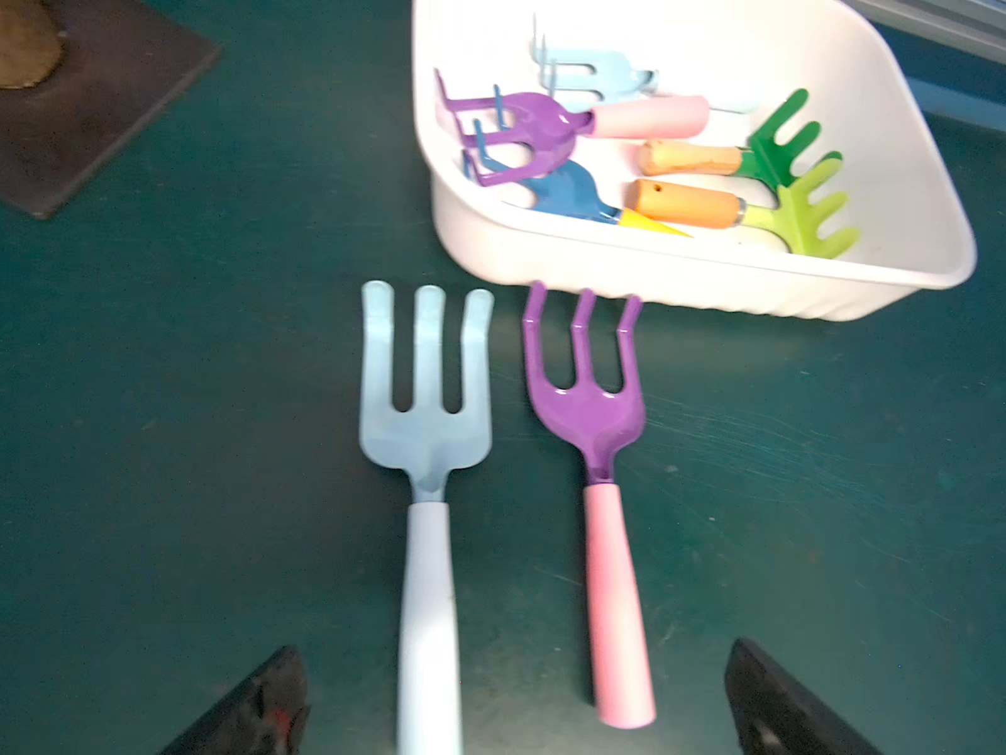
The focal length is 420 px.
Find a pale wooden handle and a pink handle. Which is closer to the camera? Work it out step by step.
Pale wooden handle: pixel (663, 158), depth ≈ 28.7 cm
Pink handle: pixel (617, 627), depth ≈ 19.1 cm
Comparison: 19.1 < 28.7
Closer to the camera: pink handle
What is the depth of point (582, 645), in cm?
20.4
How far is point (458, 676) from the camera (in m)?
0.187
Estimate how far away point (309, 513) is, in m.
0.193
